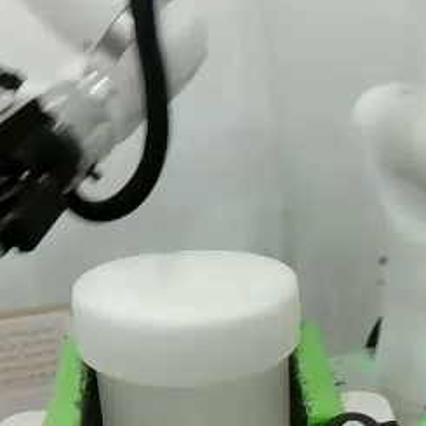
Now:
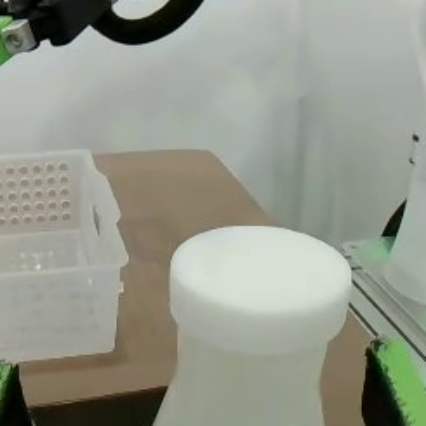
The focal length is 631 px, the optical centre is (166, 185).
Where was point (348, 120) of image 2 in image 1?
[334, 225]
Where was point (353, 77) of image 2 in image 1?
[335, 183]
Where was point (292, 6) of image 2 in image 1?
[269, 120]
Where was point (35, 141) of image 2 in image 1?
[32, 275]
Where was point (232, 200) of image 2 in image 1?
hidden
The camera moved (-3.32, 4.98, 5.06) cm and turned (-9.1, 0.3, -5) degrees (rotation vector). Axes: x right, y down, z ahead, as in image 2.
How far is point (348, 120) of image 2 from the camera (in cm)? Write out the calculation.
Match in image 1: (334, 225)
Lens distortion: too large to triangulate
Estimated depth ≈ 152.7 cm
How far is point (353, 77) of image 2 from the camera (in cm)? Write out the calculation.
Match in image 1: (335, 183)
Lens distortion: too large to triangulate
Estimated depth ≈ 148.0 cm
